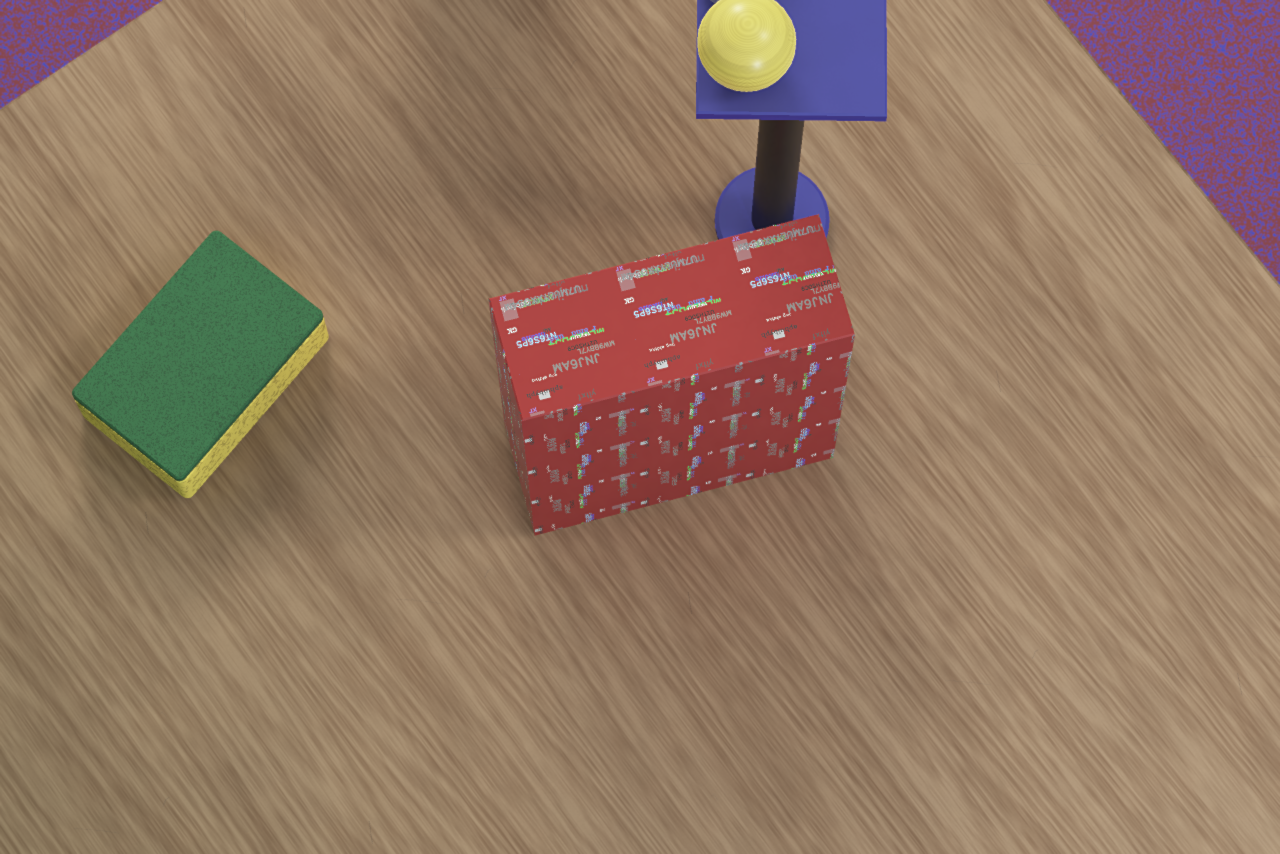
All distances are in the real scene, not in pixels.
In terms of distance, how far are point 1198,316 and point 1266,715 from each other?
0.207 metres

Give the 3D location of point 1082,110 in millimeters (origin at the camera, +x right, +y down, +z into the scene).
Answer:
(228, -163, 1944)

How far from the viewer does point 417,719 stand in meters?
1.857

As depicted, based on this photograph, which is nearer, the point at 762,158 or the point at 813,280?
the point at 813,280

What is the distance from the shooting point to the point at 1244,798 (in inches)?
72.66

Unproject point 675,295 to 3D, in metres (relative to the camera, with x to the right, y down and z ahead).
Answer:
(0.016, -0.059, 1.700)

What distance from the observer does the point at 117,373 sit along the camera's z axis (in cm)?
186.5

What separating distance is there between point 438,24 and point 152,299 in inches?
8.50

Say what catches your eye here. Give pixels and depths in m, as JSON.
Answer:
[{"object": "sponge", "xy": [201, 363], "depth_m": 1.867}, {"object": "box", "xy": [673, 373], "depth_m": 1.689}]

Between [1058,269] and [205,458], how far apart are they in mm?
441

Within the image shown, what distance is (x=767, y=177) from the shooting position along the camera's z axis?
183.5 cm

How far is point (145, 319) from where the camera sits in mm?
1873

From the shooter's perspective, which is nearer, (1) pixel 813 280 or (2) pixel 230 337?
(1) pixel 813 280

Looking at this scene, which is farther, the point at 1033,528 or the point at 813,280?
the point at 1033,528

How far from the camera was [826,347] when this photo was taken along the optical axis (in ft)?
5.583

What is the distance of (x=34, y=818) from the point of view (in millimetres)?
1844

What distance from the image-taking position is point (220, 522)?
6.183ft

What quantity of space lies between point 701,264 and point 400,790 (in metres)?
0.323
